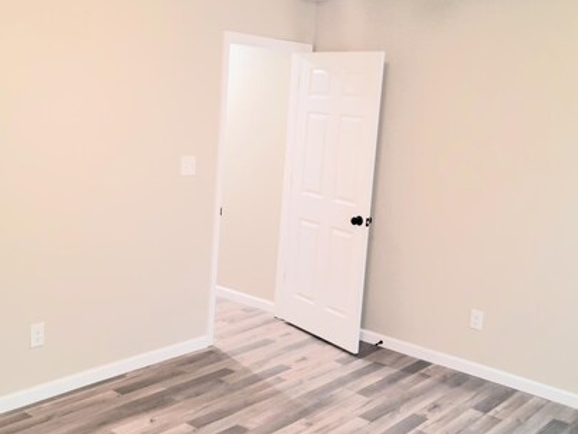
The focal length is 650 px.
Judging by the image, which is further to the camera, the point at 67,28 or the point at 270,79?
the point at 270,79

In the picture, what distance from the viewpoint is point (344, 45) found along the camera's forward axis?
4675 millimetres

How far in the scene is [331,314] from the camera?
15.2 feet

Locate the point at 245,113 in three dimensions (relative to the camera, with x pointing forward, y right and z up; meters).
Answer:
(5.23, -0.35, 0.83)

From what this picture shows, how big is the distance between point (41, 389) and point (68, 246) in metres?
0.77

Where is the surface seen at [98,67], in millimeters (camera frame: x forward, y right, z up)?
(3427, -1012, 795)

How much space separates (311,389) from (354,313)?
0.75 meters

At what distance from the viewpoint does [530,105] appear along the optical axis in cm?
390

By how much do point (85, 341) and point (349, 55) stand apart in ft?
8.14

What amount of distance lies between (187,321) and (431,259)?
167cm

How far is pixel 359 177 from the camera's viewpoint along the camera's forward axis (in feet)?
14.5

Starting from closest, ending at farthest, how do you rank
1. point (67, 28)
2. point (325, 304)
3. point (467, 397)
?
point (67, 28)
point (467, 397)
point (325, 304)

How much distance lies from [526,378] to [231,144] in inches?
110

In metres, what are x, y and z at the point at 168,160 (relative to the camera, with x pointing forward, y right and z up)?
(3.92, -0.73, 0.34)

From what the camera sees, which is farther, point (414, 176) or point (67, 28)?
point (414, 176)

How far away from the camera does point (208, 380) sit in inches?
153

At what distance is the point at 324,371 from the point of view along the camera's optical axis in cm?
417

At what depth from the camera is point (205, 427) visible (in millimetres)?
3333

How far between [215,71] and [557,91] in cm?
205

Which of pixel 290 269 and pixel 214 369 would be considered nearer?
pixel 214 369

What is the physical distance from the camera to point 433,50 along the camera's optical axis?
14.0 feet

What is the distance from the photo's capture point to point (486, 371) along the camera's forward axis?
13.9 ft

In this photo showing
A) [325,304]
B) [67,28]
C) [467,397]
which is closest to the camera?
[67,28]
